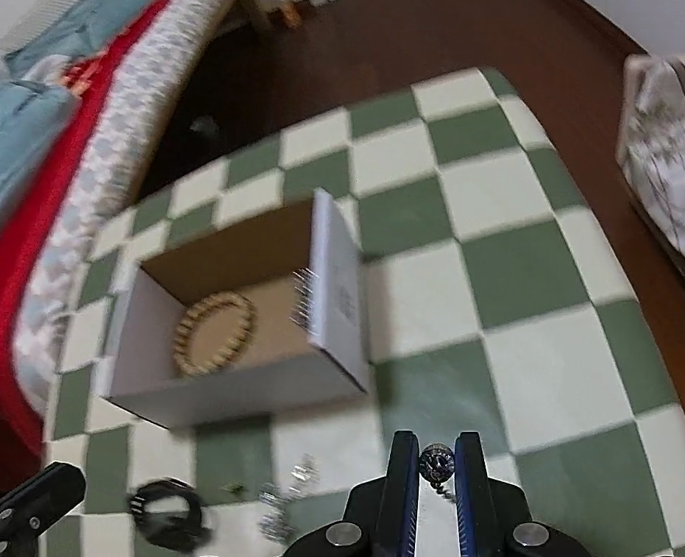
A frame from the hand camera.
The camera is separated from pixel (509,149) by 13.9 in.
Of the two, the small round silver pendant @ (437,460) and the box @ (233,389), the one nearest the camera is the small round silver pendant.
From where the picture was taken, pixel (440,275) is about 12.2 in away.
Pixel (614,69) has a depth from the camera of 40.1 in.
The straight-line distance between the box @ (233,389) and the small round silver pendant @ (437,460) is 7.0 in.
